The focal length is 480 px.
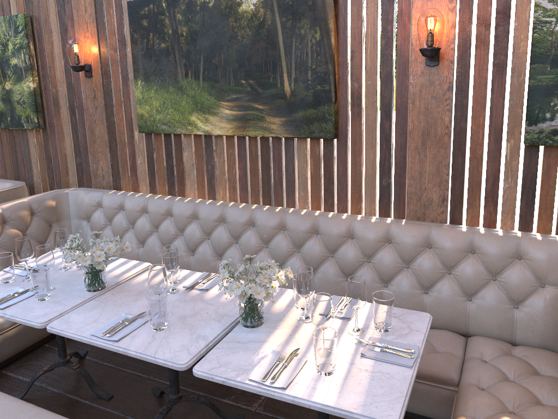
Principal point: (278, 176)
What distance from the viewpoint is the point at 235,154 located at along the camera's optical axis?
3.58 metres

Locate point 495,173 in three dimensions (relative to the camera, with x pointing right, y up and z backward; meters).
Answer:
(1.26, 0.02, -2.81)

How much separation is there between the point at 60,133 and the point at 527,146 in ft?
12.2

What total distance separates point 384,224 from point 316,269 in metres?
0.53

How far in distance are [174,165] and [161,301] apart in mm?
1889

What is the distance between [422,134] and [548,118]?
674 millimetres

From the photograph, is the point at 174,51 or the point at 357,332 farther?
the point at 174,51

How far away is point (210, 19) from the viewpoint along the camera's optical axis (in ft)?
11.0

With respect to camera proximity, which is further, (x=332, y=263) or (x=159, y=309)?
(x=332, y=263)

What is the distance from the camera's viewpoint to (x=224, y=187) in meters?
3.67

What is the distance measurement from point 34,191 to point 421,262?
368 cm

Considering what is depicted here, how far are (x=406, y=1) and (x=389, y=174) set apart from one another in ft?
3.44

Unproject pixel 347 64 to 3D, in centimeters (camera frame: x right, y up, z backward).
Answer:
(44, 72, -307)

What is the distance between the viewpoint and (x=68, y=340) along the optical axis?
11.0 ft

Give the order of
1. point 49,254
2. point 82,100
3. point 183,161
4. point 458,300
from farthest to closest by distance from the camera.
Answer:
point 82,100 > point 183,161 > point 458,300 > point 49,254

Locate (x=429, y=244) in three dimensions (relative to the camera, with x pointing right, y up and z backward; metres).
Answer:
(0.90, -0.40, -2.87)

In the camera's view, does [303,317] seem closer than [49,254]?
Yes

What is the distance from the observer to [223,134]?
11.4ft

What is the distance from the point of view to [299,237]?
3.18m

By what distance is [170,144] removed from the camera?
3.81 meters

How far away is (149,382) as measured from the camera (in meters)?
2.87

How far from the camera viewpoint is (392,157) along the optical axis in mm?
3088

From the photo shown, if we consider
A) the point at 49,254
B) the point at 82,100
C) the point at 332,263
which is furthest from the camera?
the point at 82,100
